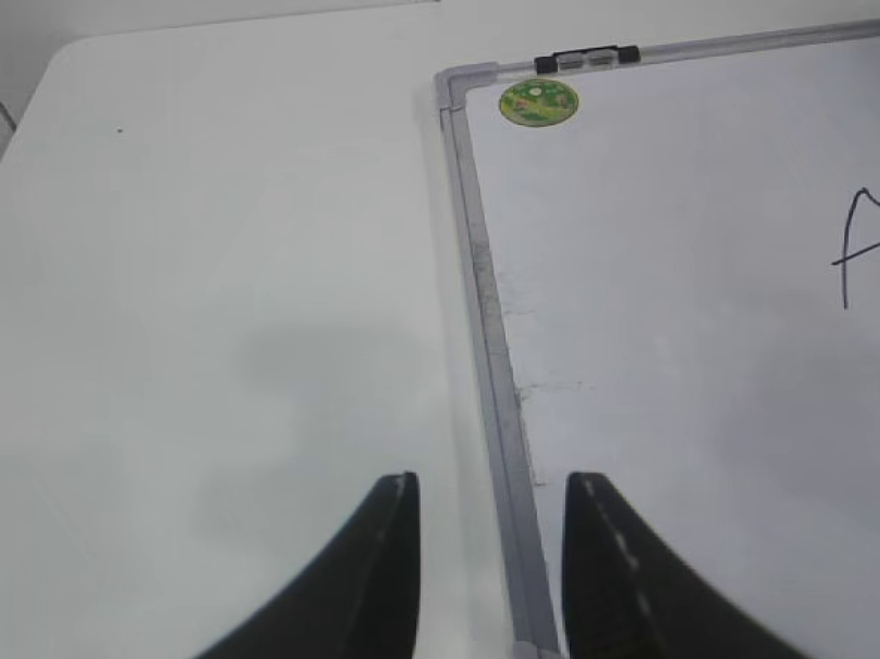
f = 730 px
Query: Where's the green sticker relative to you, gripper frame, all three ways? Reply in plain English.
Result: Roughly 0.034 m right, 0.041 m up and 0.437 m forward.
